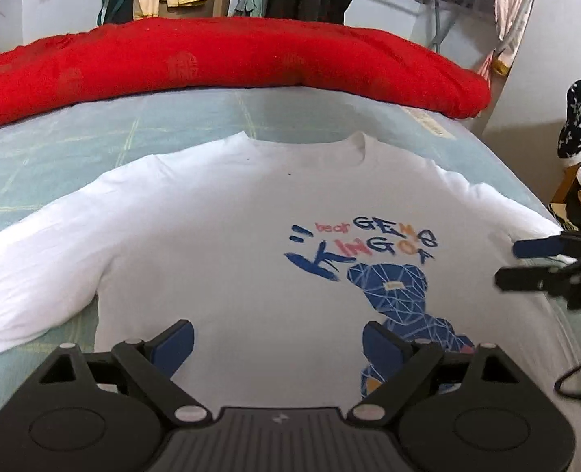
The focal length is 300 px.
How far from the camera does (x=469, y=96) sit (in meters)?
0.664

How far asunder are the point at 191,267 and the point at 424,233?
22.2 cm

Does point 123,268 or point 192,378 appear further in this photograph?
point 123,268

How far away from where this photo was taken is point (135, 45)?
40.9cm

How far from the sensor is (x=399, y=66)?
59.5 centimetres

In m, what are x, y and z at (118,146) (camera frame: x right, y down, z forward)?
(-0.215, -0.115, 0.327)

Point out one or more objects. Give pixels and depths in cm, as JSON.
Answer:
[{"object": "white T-shirt", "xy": [210, 239], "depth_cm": 23.1}, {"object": "pale green bed", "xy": [186, 122], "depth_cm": 39.3}, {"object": "red quilt", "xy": [210, 61], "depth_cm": 46.5}]

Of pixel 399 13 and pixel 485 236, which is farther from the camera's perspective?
pixel 399 13

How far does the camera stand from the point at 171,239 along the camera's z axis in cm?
22.4

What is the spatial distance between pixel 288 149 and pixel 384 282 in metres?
0.205

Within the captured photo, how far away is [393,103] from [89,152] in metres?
0.636

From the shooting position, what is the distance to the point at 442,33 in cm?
180.5

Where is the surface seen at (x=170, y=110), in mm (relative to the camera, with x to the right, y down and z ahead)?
(-184, -197, 416)

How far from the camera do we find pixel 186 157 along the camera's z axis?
1.012 ft

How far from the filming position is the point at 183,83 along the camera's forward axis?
0.475 meters

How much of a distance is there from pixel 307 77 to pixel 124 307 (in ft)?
1.791

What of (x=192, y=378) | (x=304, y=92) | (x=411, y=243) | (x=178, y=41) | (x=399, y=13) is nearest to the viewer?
(x=192, y=378)

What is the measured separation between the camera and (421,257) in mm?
259
